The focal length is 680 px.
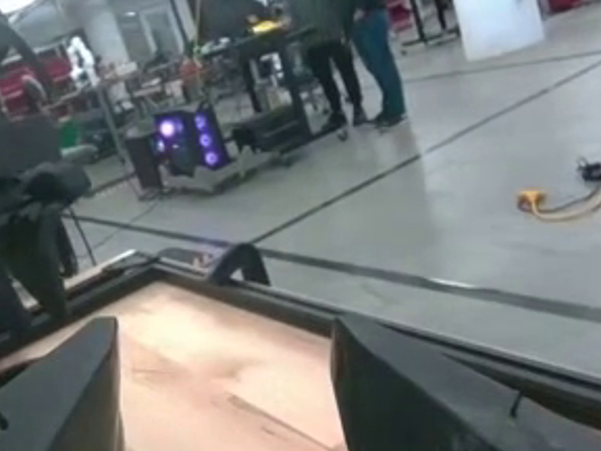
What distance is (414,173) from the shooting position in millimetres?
4016

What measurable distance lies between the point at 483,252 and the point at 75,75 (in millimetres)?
3411

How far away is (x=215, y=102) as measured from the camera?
16.554 ft

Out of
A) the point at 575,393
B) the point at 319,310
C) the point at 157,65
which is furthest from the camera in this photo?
the point at 157,65

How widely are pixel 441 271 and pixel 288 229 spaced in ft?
3.65

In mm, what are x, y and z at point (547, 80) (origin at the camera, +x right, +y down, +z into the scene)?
(1663, -1010, 5093)

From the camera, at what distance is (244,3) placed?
191.40 inches

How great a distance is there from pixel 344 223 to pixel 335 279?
0.69 meters

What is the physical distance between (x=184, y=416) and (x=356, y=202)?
3310 millimetres

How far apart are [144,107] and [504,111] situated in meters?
2.52

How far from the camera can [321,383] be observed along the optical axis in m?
0.51

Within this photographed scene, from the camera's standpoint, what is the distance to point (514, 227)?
2.97 meters

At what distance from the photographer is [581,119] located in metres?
4.08

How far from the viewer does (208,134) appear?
487.5cm

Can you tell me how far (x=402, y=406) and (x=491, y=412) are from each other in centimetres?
1.2

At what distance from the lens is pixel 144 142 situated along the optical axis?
514.6cm

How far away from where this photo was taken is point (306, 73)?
5.11 m

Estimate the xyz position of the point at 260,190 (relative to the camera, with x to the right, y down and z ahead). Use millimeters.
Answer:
(-283, -237, 4571)

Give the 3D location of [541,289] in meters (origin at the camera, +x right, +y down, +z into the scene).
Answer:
(0.772, 0.213, 2.429)

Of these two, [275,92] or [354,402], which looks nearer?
[354,402]

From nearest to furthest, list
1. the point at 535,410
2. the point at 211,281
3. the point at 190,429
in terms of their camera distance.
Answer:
the point at 535,410
the point at 190,429
the point at 211,281

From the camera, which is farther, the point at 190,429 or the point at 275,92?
the point at 275,92

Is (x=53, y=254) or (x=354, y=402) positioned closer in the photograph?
(x=354, y=402)
